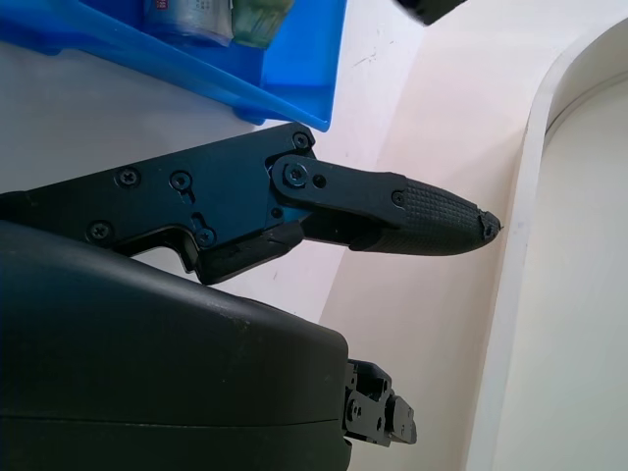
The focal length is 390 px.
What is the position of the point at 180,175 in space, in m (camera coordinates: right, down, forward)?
(-0.029, -0.013, 0.079)

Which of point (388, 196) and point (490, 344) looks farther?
point (490, 344)

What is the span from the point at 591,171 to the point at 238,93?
0.777m

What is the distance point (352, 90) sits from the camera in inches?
18.41

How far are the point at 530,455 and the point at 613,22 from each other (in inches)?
28.08

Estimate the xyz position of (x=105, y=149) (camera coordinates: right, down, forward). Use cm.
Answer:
(-11.7, -4.7, 20.7)

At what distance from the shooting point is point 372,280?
725 mm

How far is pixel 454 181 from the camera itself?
816 mm

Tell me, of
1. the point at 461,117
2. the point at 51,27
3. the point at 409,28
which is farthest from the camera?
the point at 461,117

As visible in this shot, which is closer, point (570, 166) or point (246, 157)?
point (246, 157)

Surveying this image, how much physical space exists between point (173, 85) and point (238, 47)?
0.244ft

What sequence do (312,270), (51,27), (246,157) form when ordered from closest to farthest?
(246,157)
(51,27)
(312,270)

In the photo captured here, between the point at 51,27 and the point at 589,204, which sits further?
the point at 589,204

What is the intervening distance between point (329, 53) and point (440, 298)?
1.647 feet

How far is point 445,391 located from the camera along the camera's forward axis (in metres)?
0.620

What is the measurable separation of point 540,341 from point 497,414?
0.904 ft

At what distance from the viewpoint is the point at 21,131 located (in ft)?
0.564

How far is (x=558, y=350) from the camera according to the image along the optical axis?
637mm

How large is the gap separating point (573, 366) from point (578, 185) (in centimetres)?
34.2

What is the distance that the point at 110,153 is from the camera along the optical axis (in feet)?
0.689

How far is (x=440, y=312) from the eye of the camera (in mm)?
665

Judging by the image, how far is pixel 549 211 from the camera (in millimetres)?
740

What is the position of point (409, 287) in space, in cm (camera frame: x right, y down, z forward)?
(15.8, 9.1, 69.8)
